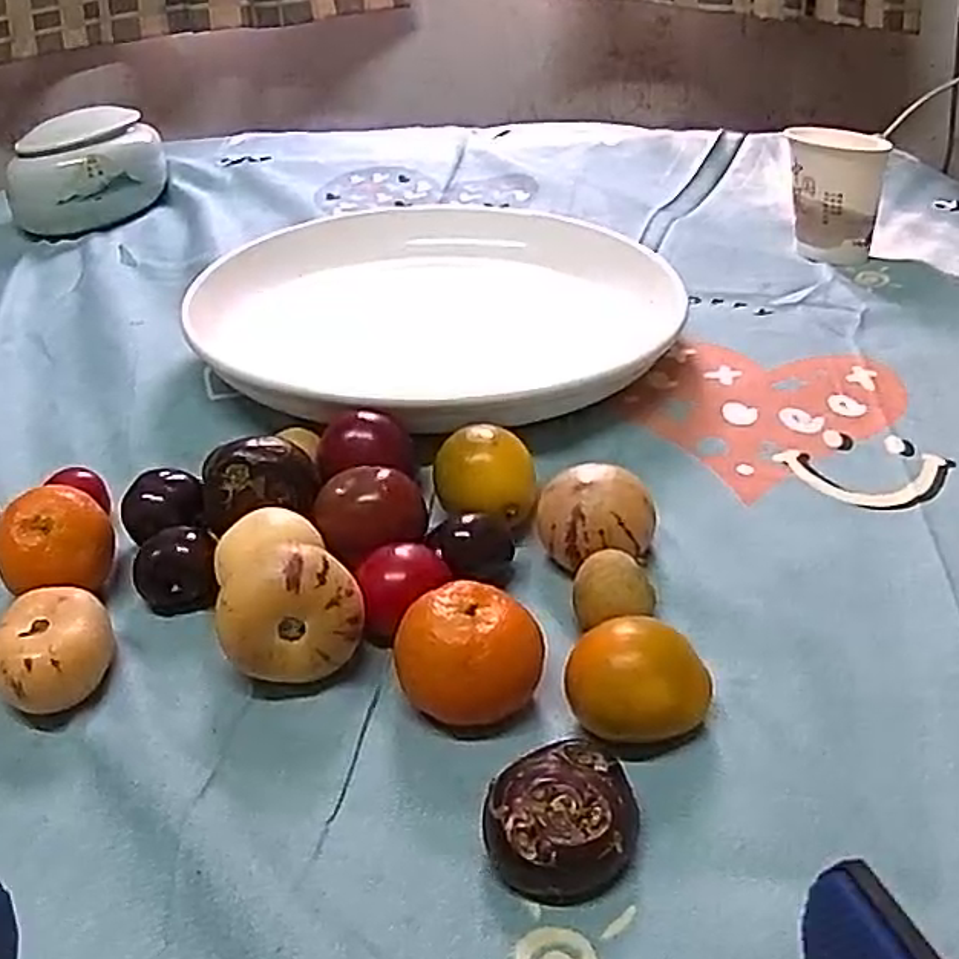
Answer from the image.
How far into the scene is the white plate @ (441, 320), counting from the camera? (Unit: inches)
19.2 inches.
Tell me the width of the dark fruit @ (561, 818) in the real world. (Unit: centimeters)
4.1 centimeters.
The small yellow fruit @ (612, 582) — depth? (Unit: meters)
0.299 meters.
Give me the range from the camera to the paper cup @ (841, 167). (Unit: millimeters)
501 millimeters.
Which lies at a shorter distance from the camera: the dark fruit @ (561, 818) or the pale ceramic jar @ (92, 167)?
The dark fruit.
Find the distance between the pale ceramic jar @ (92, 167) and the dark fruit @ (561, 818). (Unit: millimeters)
649 millimeters.
